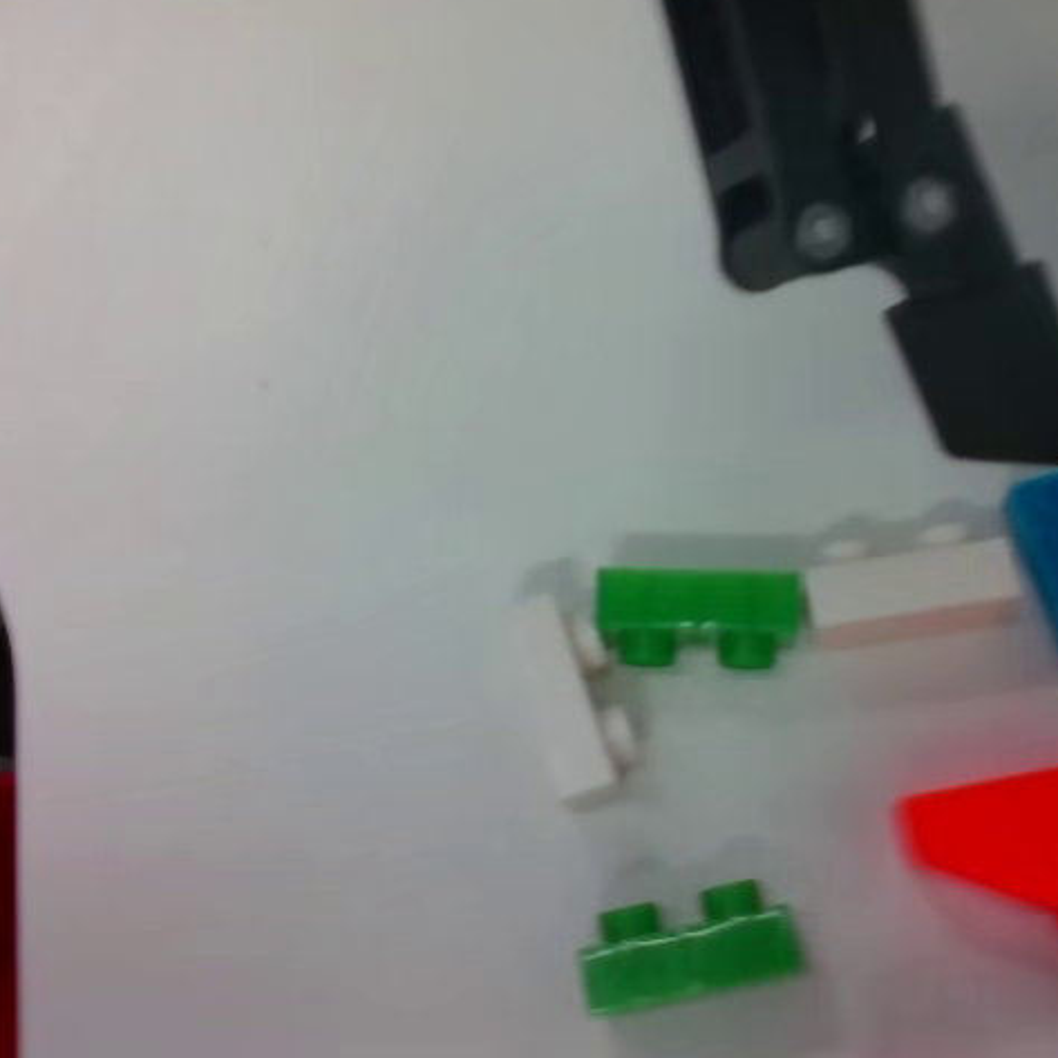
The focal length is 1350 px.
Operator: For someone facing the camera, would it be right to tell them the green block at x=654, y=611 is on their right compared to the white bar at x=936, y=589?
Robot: yes
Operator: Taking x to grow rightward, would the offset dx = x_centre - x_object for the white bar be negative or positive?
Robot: negative
